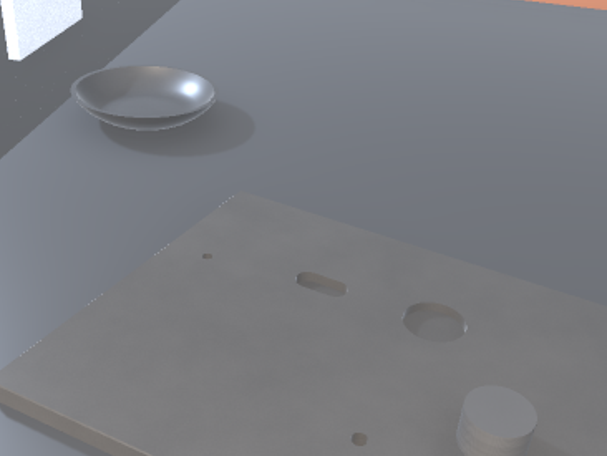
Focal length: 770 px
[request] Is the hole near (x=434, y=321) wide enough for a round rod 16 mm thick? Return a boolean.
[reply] true
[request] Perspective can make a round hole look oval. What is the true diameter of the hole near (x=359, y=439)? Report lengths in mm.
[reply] 6
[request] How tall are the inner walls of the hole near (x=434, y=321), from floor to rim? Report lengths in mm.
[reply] 5
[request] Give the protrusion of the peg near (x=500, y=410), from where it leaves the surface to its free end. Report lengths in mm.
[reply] 15
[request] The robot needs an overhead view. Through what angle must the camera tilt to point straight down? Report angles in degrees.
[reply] 59
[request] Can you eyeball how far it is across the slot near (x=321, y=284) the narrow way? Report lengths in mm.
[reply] 12
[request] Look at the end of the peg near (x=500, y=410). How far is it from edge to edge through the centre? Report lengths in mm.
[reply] 25
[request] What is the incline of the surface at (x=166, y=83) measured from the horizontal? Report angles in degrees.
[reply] 42
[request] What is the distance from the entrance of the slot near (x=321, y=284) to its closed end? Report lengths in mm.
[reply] 5
